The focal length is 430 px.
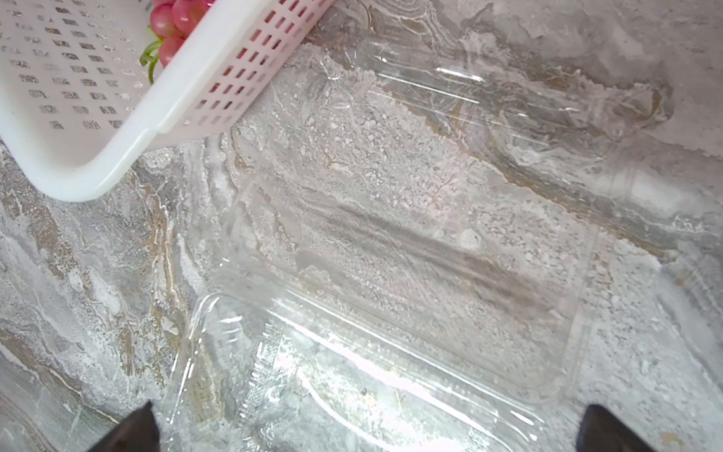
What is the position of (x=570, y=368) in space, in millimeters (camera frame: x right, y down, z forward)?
(102, 64, 215)

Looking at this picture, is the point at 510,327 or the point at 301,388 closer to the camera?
the point at 510,327

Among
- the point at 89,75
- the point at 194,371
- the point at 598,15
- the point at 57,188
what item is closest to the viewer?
the point at 57,188

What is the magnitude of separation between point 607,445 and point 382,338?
0.547 feet

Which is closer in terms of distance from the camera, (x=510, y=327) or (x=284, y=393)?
(x=510, y=327)

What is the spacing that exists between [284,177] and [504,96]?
0.14 metres

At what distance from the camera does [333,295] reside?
0.836 ft

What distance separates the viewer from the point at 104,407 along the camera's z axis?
0.32m

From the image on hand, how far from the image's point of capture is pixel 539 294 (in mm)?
218

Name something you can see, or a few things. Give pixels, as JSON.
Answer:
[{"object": "empty clear container", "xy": [376, 447]}]

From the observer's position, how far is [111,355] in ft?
1.03

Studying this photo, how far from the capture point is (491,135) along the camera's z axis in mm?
221

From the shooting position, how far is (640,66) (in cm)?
19.7

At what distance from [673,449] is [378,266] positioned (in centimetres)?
15.6

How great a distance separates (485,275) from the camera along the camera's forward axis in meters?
0.23

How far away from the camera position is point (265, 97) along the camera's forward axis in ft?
0.87

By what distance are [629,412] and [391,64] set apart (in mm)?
200

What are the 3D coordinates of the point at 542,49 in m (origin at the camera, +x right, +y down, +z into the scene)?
(0.092, -0.084, 0.211)
